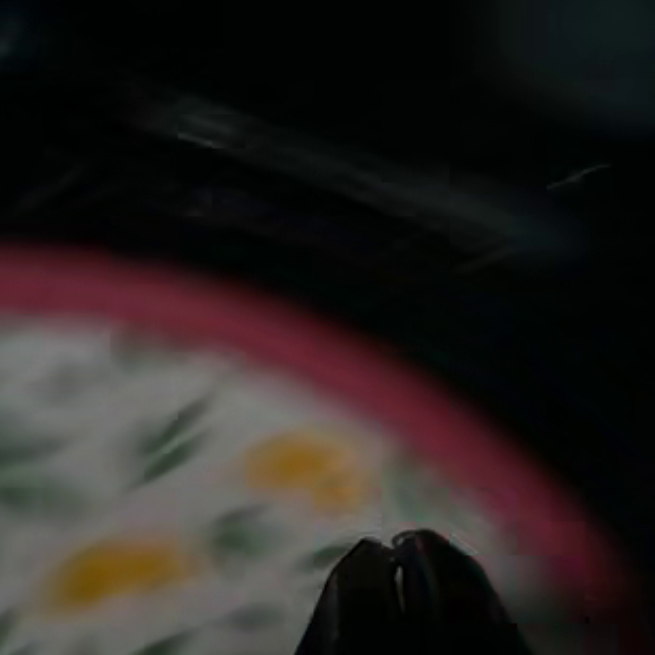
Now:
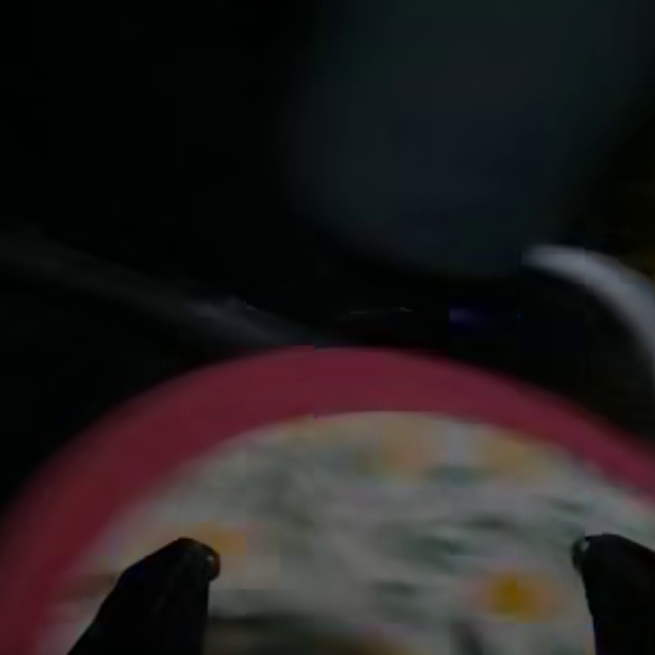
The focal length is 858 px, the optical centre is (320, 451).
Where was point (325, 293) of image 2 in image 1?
[517, 169]
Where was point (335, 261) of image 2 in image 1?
[531, 138]
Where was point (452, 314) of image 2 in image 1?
out of view
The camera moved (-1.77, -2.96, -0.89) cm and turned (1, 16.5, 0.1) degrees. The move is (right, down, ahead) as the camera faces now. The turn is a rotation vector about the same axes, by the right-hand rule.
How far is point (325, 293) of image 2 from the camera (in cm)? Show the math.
Match in image 1: (517, 169)
Lens distortion: small
Without the rotation = (517, 169) rotated by (-1, -16.5, -0.1) degrees = (266, 192)
Shift in y = 192 − 293 = -101 px
Pixels from centre = 192 − 451 = -259 px
Depth = (focal length × move down − pixels from centre × move ahead) ÷ shift = (858 × (-2.96) − (-259) × (-0.89)) ÷ (-101) = (-2539.68 − 230.51) ÷ (-101) = -2770.19 ÷ (-101) = 27.4 cm
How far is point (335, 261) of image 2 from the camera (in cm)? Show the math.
Match in image 1: (531, 138)
Lens distortion: small
Without the rotation = (531, 138) rotated by (-1, -16.5, -0.1) degrees = (279, 163)
Shift in y = 163 − 261 = -98 px
Pixels from centre = 163 − 451 = -288 px
Depth = (focal length × move down − pixels from centre × move ahead) ÷ shift = (858 × (-2.96) − (-288) × (-0.89)) ÷ (-98) = (-2539.68 − 256.32) ÷ (-98) = -2796 ÷ (-98) = 28.5 cm
